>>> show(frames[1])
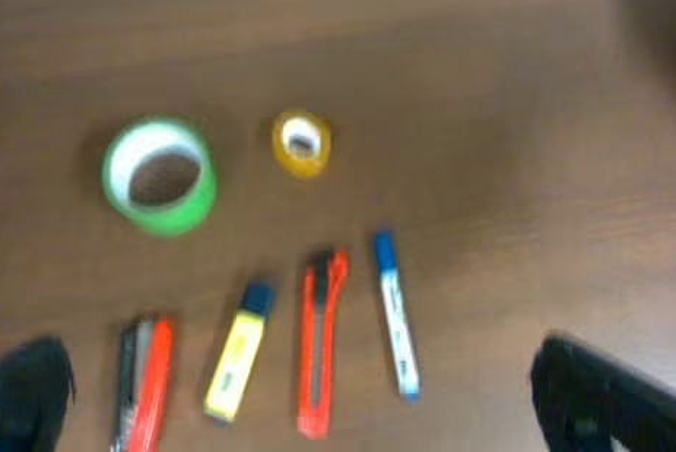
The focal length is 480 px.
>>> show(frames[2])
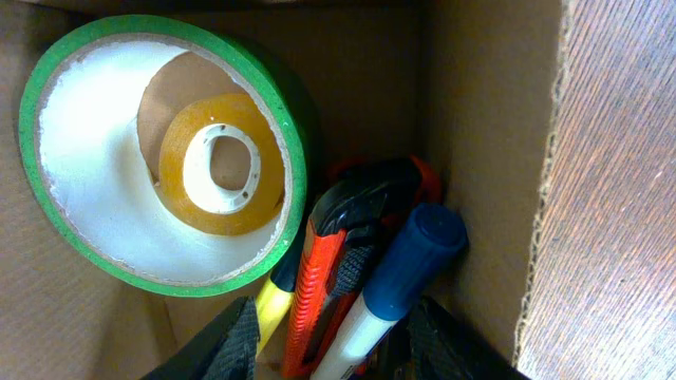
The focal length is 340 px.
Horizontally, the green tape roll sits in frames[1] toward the left.
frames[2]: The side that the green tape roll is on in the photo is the left.
